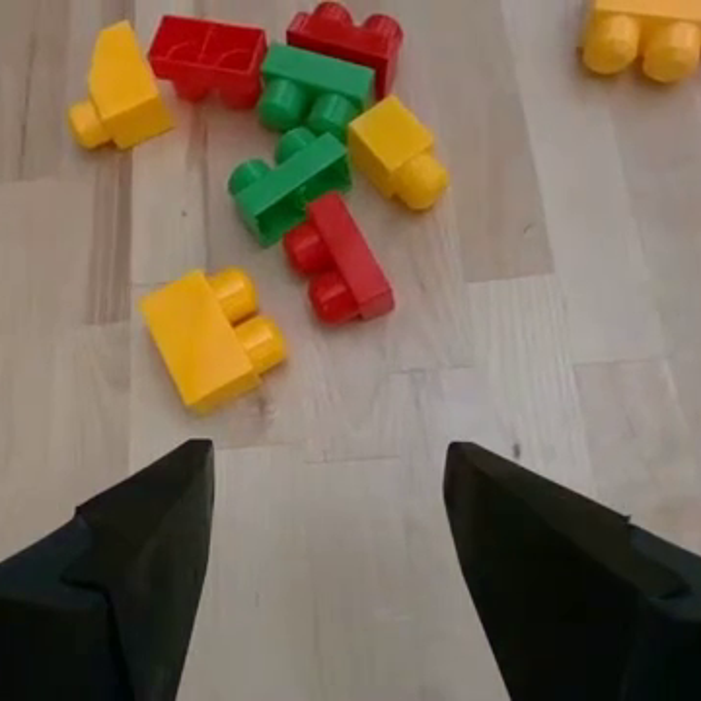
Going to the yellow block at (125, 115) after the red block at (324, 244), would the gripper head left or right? left
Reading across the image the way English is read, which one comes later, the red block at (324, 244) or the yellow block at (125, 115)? the red block
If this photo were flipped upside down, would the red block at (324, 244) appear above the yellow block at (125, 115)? yes
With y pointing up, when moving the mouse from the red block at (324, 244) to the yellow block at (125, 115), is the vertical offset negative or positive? positive
